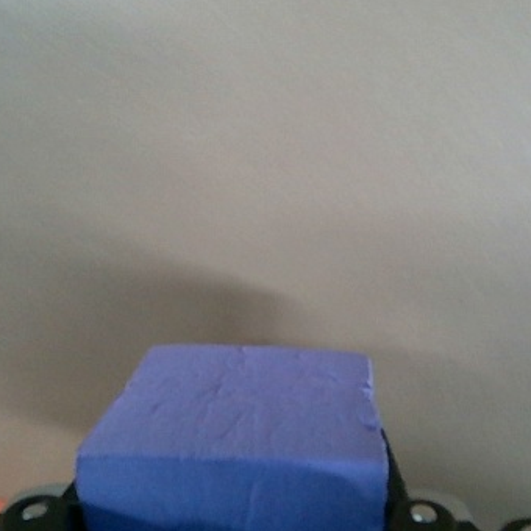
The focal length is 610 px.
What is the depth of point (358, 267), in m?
0.212
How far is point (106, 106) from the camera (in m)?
0.201
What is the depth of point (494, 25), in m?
0.193
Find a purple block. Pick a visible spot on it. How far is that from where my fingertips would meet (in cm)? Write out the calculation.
Where the fingertips would meet: at (249, 474), depth ≈ 16.4 cm
Purple block: at (231, 472), depth ≈ 11.2 cm
Forward = object depth - fingertip depth = 11.2 - 16.4 = -5.2 cm
Right of the fingertips ≈ 0.0 cm
Down from the fingertips ≈ -2.0 cm
Total distance = sqrt(forward^2 + right^2 + down^2) = sqrt((-5.2)^2 + 0.0^2 + (-2.0)^2) = 5.6 cm
